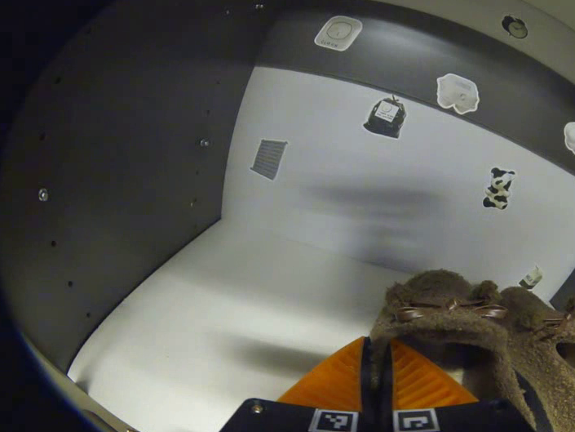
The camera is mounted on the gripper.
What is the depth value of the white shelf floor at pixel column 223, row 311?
~0.190 metres
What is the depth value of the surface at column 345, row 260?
~0.275 metres
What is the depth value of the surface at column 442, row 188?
~0.221 metres
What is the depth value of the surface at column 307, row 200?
~0.271 metres
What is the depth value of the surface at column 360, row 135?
~0.228 metres
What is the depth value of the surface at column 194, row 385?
~0.130 metres
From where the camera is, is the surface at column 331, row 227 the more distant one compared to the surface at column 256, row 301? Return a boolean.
true
